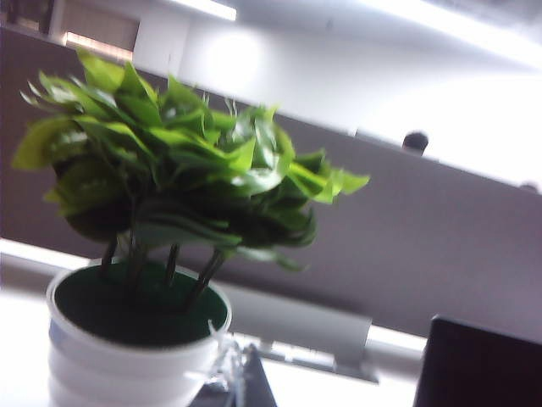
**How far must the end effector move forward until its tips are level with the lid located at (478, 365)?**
5.1 in.

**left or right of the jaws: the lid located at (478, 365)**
Right.

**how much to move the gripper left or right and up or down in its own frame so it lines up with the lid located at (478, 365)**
6.1 in right, 6.4 in down.

